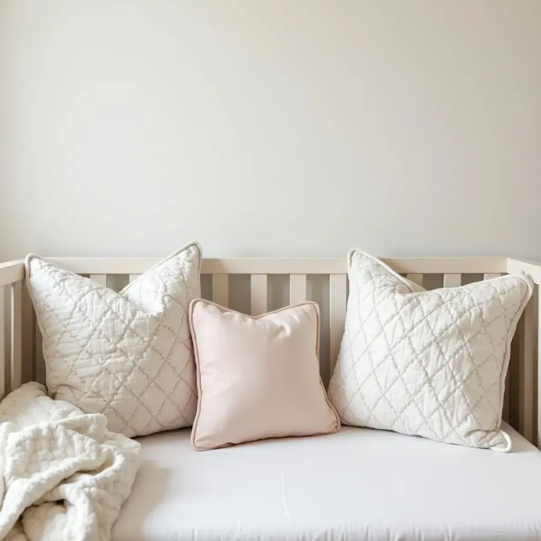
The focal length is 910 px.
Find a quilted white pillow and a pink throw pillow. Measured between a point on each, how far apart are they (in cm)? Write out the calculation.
Quilted white pillow: at (426, 355), depth: about 214.7 cm
Pink throw pillow: at (257, 375), depth: about 214.7 cm
Gap across the image: about 39.9 cm
Depth gap = 214.7 - 214.7 = 0.0 cm
Distance = sqrt(gap across the image^2 + depth gap^2) = sqrt(39.9^2 + 0.0^2) = 39.9 cm
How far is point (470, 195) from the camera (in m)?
2.450
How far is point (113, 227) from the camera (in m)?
2.447
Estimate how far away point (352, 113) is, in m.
2.421
